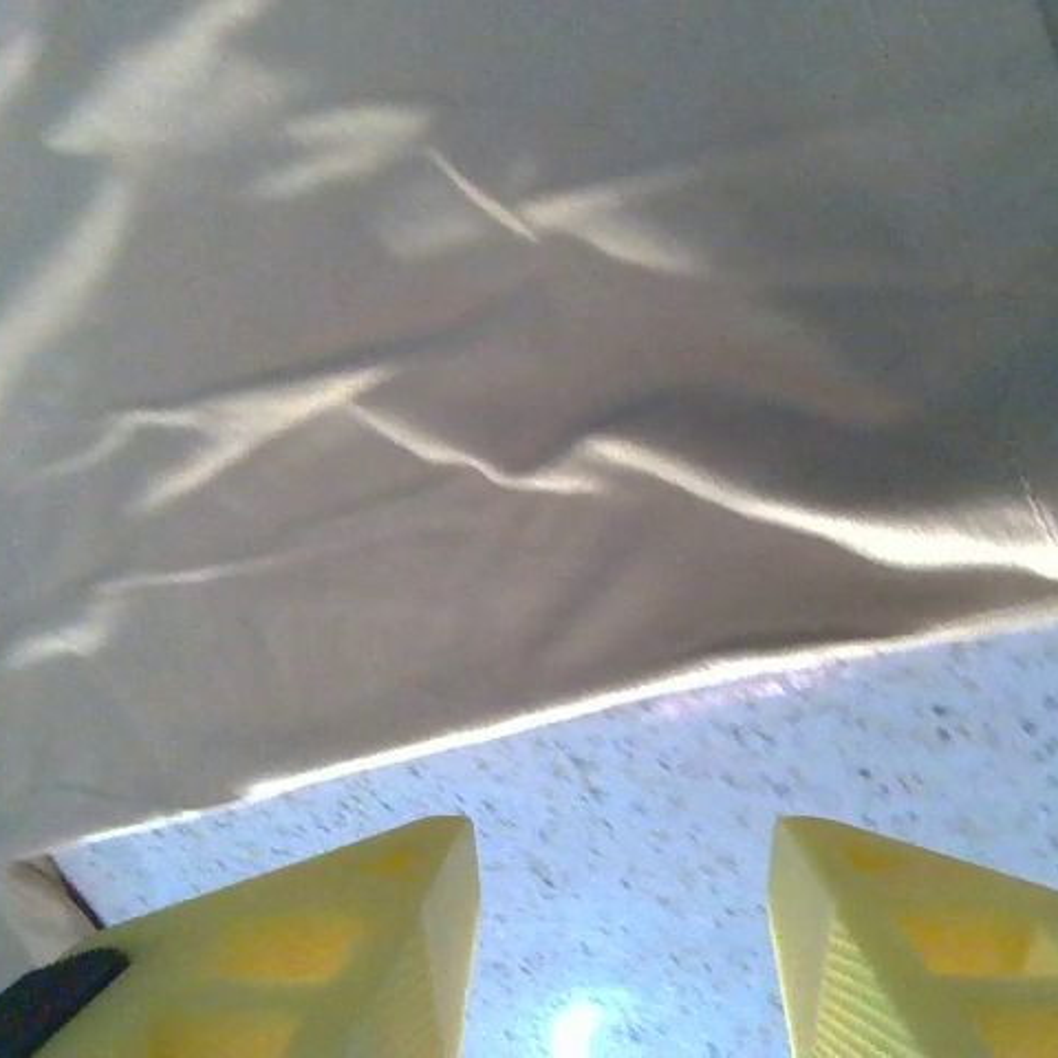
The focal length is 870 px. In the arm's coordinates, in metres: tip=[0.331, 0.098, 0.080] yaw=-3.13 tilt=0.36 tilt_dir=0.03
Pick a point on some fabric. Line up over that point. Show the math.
Fabric: at (408, 375)
Spot straight below the gripper: (762, 565)
Gap right in the picture ≈ -0.068 m
Gap up in the picture ≈ 0.029 m
Picture right, in the arm's axes = (cos(yaw), sin(yaw)) = (cos(-3.13), sin(-3.13)) = (-1.000, -0.012)
Picture up, in the arm's axes = (-sin(yaw), cos(yaw)) = (0.012, -1.000)
Move = gap right × picture right + gap up × picture up = -0.068 × (-1.000, -0.012) + 0.029 × (0.012, -1.000) = (0.068, -0.028) m
Target = tip + move = (0.331, 0.098) + (0.068, -0.028) = (0.399, 0.070) m
Distance to move = √(0.068² + (-0.028)²) = 0.074 m
Lined up already (within 0.02 m)? 0.074 ≥ 0.02, so no
